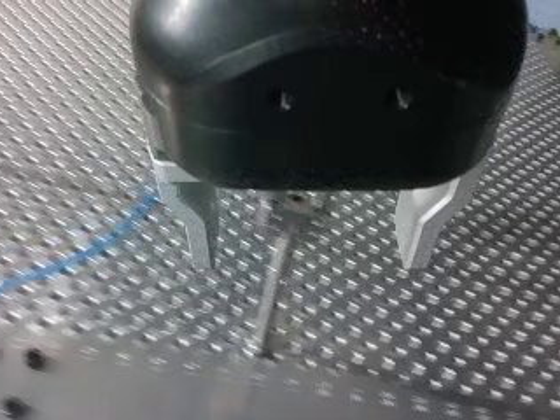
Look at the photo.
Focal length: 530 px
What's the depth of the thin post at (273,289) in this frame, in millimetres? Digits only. 293
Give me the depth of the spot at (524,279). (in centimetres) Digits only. 42.4
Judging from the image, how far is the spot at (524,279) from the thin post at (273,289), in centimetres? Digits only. 23.5
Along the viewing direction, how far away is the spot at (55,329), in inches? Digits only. 12.4
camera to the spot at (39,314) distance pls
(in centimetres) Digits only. 32.0
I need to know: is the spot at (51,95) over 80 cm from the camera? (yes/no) No
